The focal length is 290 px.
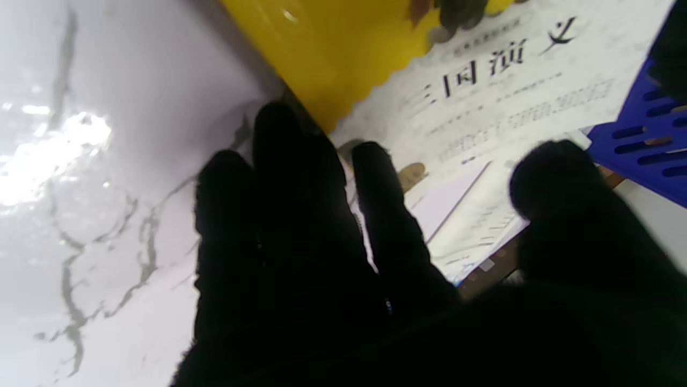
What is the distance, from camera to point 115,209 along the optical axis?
9.8 centimetres

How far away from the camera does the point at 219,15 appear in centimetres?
8.5

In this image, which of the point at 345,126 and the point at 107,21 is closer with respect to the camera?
the point at 107,21

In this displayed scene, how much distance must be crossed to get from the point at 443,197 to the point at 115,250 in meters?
0.217

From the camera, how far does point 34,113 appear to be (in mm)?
73

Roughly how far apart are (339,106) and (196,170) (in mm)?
61

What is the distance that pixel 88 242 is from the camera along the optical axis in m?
0.099

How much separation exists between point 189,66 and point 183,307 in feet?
0.370

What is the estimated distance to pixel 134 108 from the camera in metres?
0.085

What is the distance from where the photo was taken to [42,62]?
69 mm

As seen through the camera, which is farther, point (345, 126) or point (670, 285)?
point (345, 126)

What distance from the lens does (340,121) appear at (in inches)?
4.94

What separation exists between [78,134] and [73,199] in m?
0.022

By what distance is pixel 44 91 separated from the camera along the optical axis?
0.072 m

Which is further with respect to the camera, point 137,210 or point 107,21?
point 137,210

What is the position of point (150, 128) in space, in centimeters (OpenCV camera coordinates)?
(-5.7, -2.0, 8.9)

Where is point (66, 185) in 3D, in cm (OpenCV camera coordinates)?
(-8.0, -0.3, 8.6)

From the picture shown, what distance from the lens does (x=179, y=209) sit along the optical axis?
111mm

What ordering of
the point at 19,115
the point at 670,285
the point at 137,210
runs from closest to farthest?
the point at 670,285, the point at 19,115, the point at 137,210

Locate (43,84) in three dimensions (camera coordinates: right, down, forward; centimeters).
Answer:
(-7.3, -2.7, 7.1)

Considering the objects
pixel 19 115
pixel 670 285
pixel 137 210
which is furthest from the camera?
pixel 137 210

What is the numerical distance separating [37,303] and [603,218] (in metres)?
0.168
